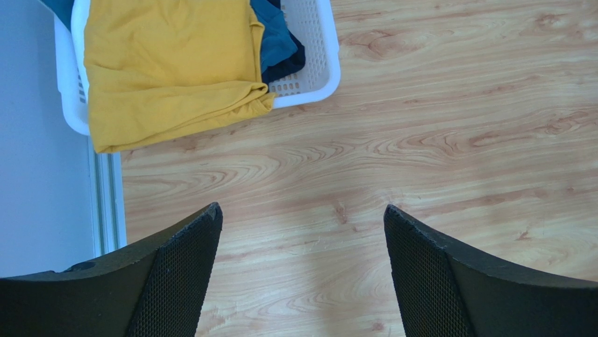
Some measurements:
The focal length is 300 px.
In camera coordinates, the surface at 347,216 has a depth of 46.1 cm.
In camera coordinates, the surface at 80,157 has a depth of 47.9 cm.
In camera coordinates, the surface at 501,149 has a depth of 48.4 cm.
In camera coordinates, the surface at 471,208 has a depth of 46.7 cm.
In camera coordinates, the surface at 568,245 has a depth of 46.1 cm.
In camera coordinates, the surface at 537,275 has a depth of 6.8 cm.
